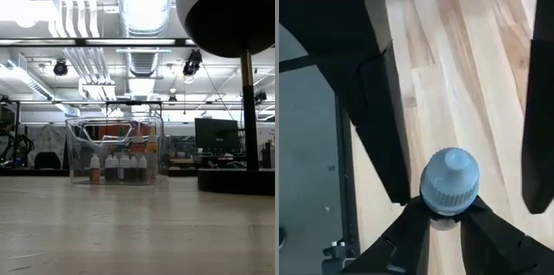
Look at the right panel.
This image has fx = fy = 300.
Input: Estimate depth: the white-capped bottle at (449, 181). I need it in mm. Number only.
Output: 81
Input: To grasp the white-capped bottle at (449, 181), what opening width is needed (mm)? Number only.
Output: 18
